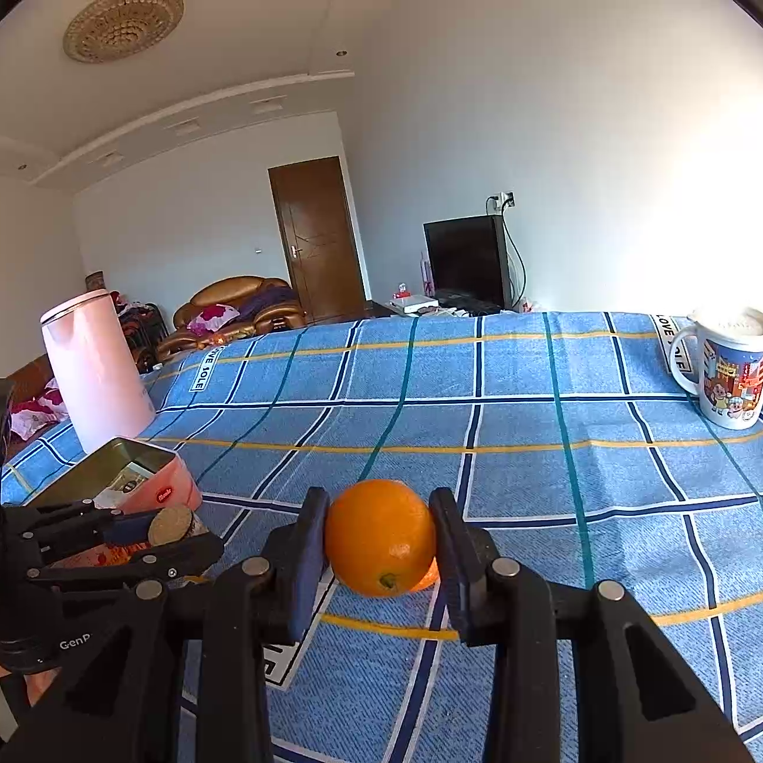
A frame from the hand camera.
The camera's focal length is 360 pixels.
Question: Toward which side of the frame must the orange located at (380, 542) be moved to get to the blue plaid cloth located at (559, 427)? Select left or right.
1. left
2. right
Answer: 2.

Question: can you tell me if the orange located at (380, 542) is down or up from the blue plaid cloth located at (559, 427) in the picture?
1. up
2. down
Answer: 2.

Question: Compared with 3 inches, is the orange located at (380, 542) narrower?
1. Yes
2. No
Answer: 1.

